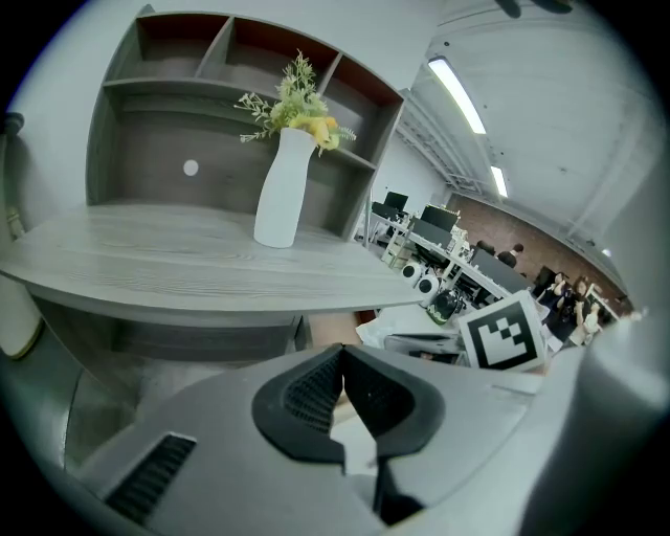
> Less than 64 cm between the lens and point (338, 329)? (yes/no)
Yes
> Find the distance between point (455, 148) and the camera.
240.3 cm from the camera.
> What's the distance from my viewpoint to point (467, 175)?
I'd estimate 318.5 cm.
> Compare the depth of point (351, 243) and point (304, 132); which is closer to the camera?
Closer: point (304, 132)
